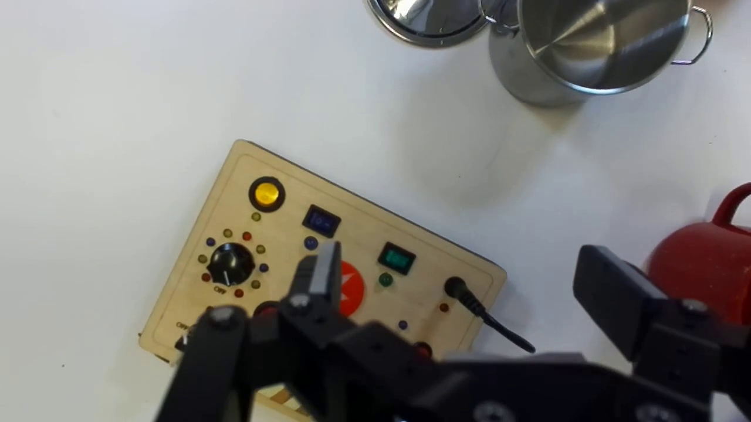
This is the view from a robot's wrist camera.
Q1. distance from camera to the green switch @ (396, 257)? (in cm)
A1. around 27.3cm

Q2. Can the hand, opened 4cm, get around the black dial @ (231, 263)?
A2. yes

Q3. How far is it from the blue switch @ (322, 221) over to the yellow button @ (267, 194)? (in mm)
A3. around 38mm

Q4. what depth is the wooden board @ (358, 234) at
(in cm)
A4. around 27.3cm

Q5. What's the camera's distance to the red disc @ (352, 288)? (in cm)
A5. around 27.4cm

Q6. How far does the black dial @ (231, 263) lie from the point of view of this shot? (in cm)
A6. around 26.3cm

